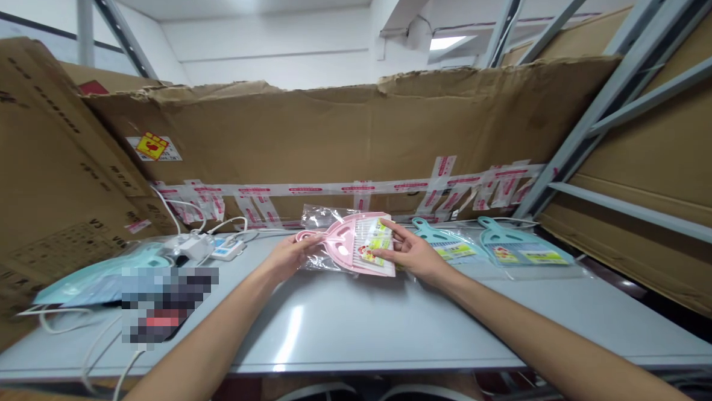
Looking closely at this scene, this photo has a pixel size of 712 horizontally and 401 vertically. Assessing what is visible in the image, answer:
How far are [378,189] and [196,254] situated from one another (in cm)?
50.7

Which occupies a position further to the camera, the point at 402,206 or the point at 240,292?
the point at 402,206

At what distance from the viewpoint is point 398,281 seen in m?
0.413

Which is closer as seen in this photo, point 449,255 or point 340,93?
point 340,93

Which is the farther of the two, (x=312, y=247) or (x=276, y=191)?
(x=276, y=191)

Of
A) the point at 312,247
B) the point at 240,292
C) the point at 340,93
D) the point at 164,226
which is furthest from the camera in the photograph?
the point at 164,226

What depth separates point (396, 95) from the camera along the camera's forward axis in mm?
369

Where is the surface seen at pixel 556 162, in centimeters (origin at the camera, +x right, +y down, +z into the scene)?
(46.3, -11.7, 50.8)

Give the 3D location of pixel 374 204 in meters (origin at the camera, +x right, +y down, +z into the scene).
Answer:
(0.050, 0.016, 0.542)

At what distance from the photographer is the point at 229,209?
0.517 metres

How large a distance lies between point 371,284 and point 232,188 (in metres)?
0.455

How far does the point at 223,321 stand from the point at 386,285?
0.983ft

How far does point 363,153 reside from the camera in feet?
1.418

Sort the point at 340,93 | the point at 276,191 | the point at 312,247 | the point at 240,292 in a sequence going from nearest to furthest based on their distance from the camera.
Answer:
the point at 240,292 < the point at 340,93 < the point at 312,247 < the point at 276,191

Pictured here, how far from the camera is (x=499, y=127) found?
0.443 meters

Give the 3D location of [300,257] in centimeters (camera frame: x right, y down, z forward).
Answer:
(-11.7, 15.6, 38.4)

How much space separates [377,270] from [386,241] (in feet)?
0.237

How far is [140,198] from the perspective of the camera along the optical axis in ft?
1.513

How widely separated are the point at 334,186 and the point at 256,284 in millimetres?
311

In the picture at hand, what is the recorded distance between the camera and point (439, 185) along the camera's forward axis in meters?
0.515

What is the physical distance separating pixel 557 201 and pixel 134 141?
1.059 m

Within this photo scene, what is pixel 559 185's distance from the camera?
54.5 cm

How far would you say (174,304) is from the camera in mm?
336
